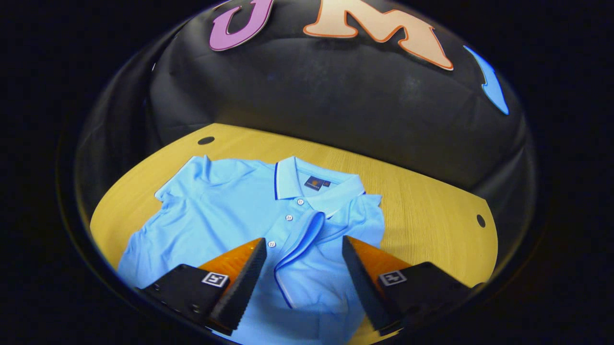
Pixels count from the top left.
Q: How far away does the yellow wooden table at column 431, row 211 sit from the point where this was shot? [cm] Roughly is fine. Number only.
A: 23
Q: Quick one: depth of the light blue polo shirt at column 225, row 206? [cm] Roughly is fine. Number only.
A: 20
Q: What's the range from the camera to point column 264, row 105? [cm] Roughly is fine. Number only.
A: 38
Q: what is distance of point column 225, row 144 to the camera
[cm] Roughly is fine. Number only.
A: 38
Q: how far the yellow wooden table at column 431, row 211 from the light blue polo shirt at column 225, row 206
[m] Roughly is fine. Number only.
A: 0.38
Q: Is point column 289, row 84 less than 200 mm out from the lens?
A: no
